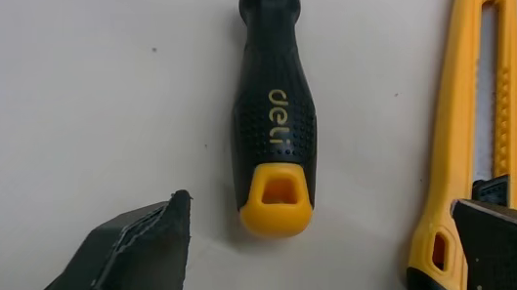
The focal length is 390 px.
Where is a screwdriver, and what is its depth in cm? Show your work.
Position in the image: (274, 130)
Opposite edges: (235, 102), (313, 102)
Apparent size = 313 - 235 = 78 px
Real size ≈ 2.5 cm
Distance = focal length · real size / apparent size = 390 · 2.5 / 78 = 12.5 cm
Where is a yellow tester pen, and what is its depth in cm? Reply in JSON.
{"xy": [477, 138], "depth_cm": 15.4}
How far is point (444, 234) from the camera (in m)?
0.13
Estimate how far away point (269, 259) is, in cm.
11.6
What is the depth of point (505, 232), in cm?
7.6
